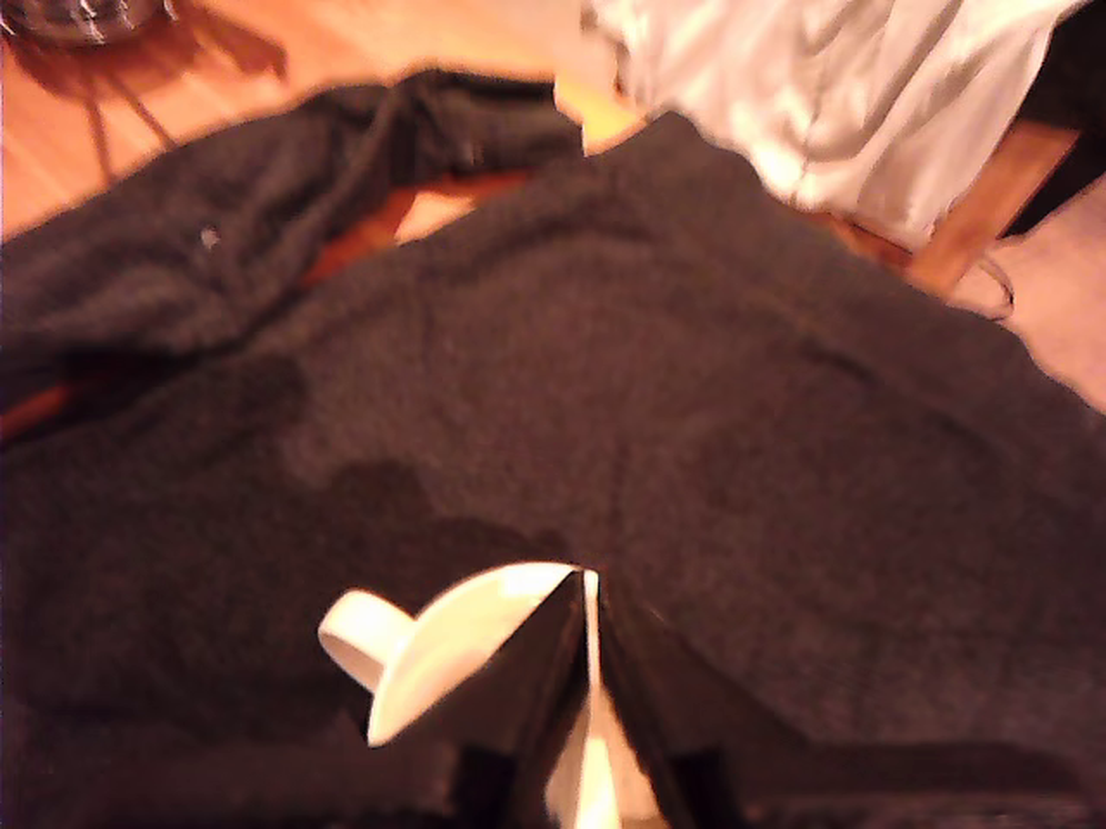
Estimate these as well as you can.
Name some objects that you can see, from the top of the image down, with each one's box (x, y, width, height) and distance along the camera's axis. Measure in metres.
- white cloth: [584, 0, 500, 249], 0.481 m
- dark grey shirt: [3, 74, 1103, 752], 0.316 m

